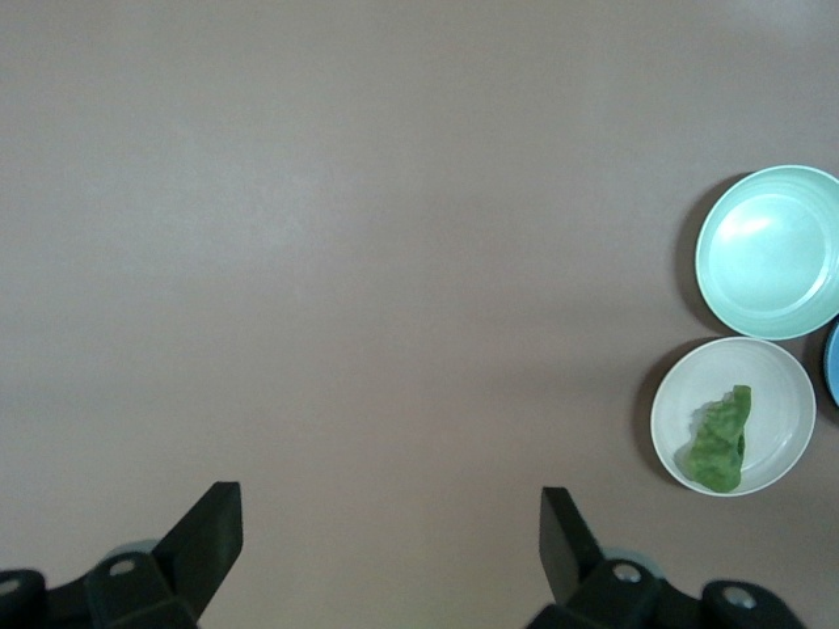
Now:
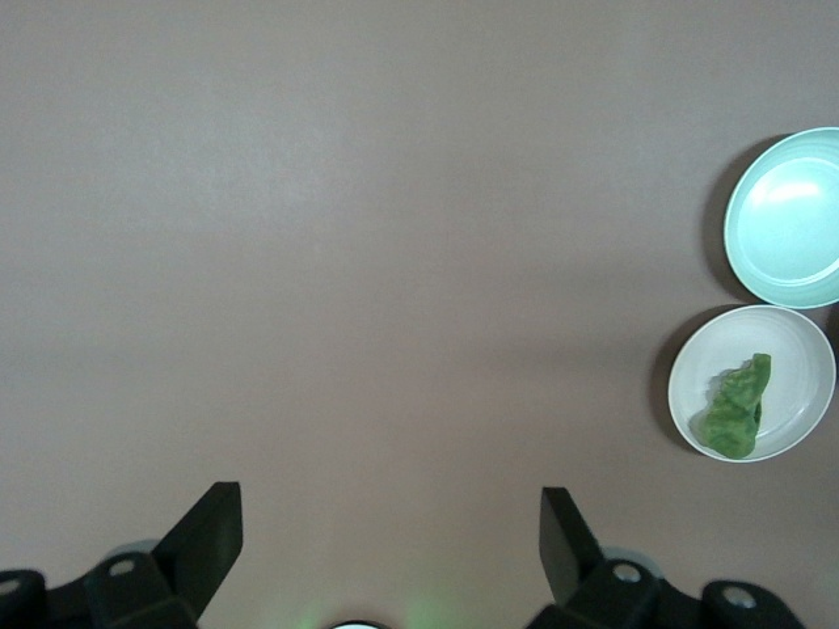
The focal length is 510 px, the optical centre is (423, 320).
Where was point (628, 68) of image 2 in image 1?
[594, 113]
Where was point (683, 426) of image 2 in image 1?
[668, 460]
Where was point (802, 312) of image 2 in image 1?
[778, 343]
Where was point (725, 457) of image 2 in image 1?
[712, 492]
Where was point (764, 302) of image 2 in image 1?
[740, 334]
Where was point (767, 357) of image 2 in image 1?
[747, 388]
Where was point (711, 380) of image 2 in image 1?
[693, 413]
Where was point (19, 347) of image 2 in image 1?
out of view
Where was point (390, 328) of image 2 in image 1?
[371, 368]
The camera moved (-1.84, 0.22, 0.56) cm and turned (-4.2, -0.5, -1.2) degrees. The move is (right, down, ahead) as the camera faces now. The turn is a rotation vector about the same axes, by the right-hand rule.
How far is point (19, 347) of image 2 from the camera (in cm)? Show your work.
In image 1: out of view, so can't triangulate
Depth by eye ≈ 61.5 cm
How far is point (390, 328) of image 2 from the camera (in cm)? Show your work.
In image 1: (371, 368)
Lens distortion: small
Without the rotation = (371, 368) rotated by (4.2, 0.5, 1.2) degrees = (375, 329)
Disparity in x = 375 − 390 = -15 px
Pixels from centre = 375 − 423 = -48 px
Depth = (focal length × move right − pixels from centre × move ahead) / disparity = (510 × (-1.84) − (-48) × 0.56) / (-15) = (-938.4 − (-26.88)) / (-15) = -911.52 / (-15) = 60.8 cm
